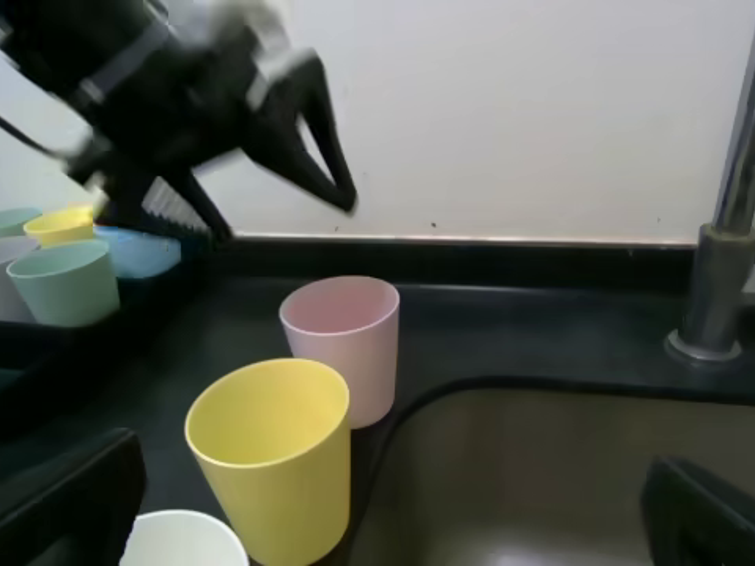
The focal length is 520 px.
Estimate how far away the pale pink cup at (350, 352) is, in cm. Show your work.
Physical size ≈ 6.4 cm
Edges: (293, 352), (397, 352)
Apparent size = 397 - 293 = 104 px
Depth = focal length · physical size / apparent size = 520 · 6.4 / 104 = 32.0 cm
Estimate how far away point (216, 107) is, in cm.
22.5
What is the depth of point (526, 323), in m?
0.436
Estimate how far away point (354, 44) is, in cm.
44.0
